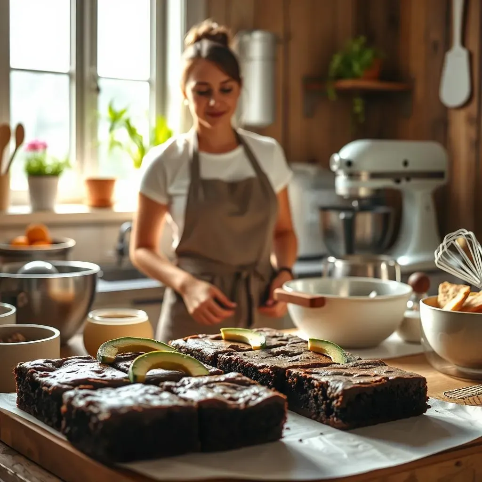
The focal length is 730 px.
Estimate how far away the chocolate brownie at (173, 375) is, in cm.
92.1
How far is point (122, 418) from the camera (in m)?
0.773
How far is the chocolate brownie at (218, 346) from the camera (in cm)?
110.4
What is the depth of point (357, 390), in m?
0.917
